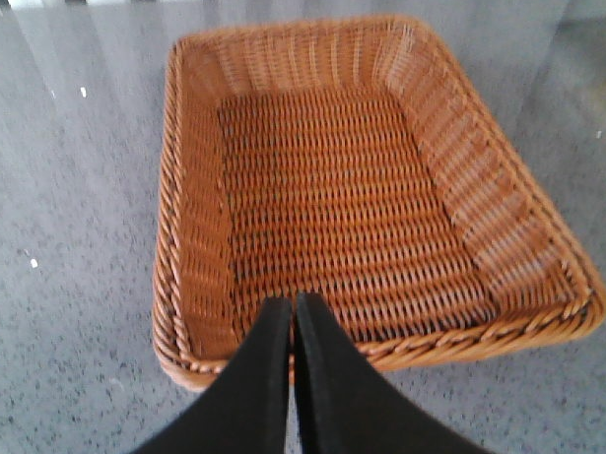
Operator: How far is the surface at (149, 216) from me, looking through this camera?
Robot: Around 37.5 centimeters.
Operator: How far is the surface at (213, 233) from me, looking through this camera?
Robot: Around 32.8 centimeters.
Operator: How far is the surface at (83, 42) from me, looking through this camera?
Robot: Around 52.7 centimeters.
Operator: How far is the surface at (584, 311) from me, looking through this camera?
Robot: Around 25.7 centimeters.
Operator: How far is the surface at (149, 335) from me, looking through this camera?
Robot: Around 31.5 centimeters.
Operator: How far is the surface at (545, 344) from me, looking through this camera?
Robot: Around 24.9 centimeters.
